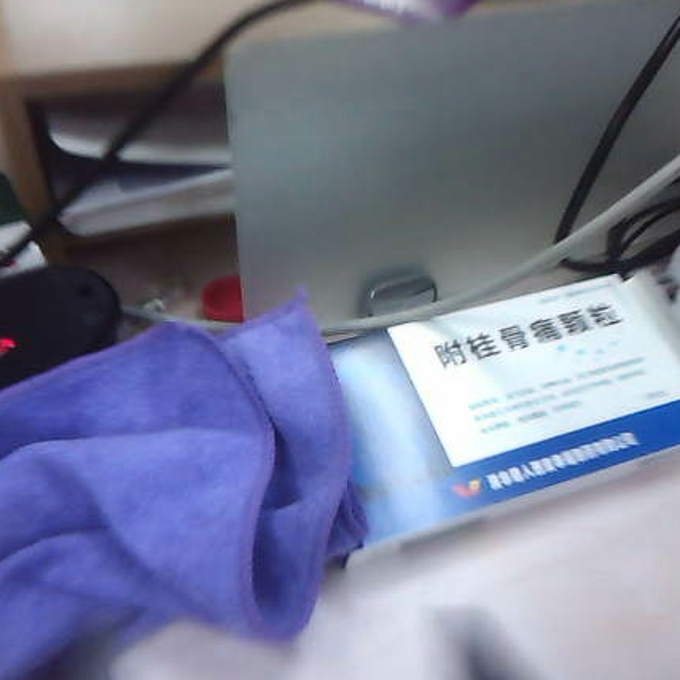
> Splitting the photo down the middle, which half would be safe to throw away if the book is needed, right or left?
left
> Of the two ends of the x-interval covering the book and the rag, which, left or right, is set by the rag?
left
> Which half of the picture would contain the part of the silver stand located at (468, 153), right or left, after a flip that keeps the top and bottom edges where they are?
left
> If I rotate the picture 90 degrees clockwise, is the gripper above or below the rag?
below
